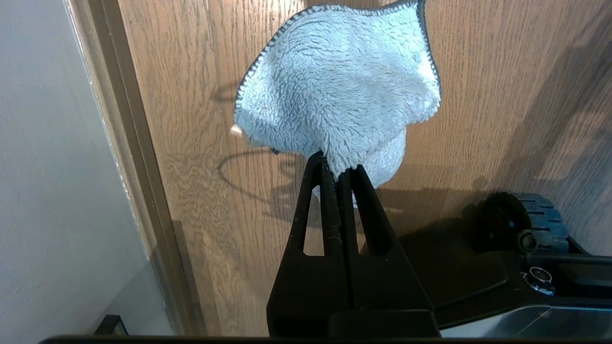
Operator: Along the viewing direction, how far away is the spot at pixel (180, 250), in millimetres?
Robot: 633 mm.
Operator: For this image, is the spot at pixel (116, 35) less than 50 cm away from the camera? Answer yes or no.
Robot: Yes.
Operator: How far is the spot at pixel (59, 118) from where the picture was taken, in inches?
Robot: 13.2 in.
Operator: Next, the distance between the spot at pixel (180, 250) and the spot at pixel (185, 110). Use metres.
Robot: 0.306 m.
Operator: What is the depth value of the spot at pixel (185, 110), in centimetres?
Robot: 47.3 cm.
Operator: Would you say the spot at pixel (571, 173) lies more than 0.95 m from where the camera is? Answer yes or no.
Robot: No.
